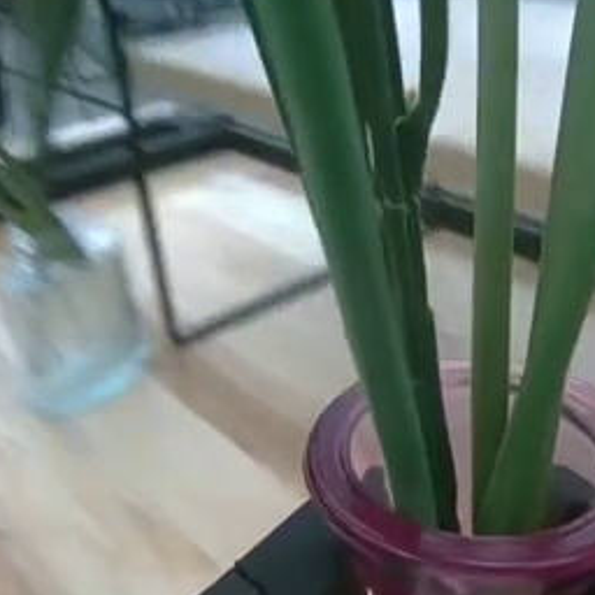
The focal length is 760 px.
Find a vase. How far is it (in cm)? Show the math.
Pixel: (70, 310)
Edge pixels: (57, 254), (93, 405)
Size in the image = sqrt((93 - 57)**2 + (405 - 254)**2) = 155 px
Physical size ~ 7.3 cm
Depth = focal length * physical size / size in the image = 760 * 7.3 / 155 = 35.8 cm
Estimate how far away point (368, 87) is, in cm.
7.3
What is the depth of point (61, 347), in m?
0.353
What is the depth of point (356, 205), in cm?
6.4
